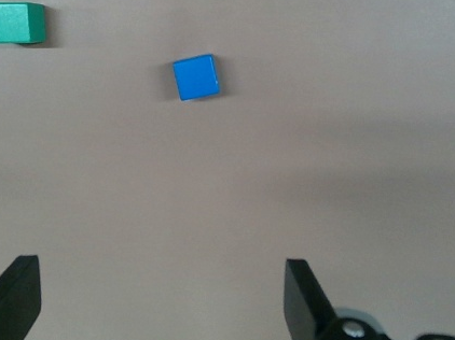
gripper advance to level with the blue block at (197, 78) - 363 mm
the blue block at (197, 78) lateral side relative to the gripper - Right
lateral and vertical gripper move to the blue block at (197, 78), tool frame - Right: 18 mm and up: 66 mm
